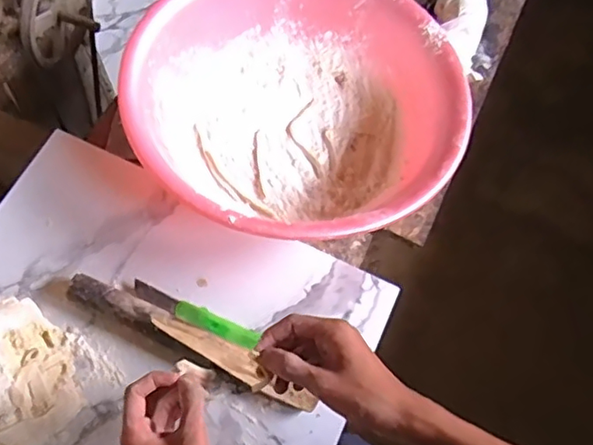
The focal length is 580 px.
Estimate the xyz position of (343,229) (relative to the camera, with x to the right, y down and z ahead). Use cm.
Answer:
(5.0, 0.7, 62.7)

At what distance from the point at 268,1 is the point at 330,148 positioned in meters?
0.23

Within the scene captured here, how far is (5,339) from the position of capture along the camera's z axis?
577mm

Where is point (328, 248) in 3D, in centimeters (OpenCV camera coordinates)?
(4.0, 3.4, 74.9)

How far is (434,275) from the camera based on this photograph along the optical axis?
187.1 cm

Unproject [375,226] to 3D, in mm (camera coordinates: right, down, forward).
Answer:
(84, 4, 632)

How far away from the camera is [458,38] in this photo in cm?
87.8

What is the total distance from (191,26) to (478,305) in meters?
1.43

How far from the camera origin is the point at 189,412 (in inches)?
18.10

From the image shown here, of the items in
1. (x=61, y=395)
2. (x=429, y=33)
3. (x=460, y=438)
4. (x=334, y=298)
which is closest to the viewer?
(x=460, y=438)

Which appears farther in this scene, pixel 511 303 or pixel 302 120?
pixel 511 303

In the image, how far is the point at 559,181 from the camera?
183.7 centimetres

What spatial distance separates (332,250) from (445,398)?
124.1cm

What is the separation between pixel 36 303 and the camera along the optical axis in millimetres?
642

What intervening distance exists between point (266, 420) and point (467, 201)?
4.612ft

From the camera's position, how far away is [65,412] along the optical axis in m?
0.59

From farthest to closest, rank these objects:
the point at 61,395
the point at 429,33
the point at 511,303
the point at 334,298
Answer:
1. the point at 511,303
2. the point at 429,33
3. the point at 334,298
4. the point at 61,395

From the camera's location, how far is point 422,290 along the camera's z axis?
186.8 cm

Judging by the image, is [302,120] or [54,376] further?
[302,120]

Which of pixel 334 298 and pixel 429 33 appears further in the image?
pixel 429 33

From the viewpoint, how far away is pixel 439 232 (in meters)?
1.88

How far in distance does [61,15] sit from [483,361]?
153.0cm

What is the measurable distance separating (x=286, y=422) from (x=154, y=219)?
0.956 feet
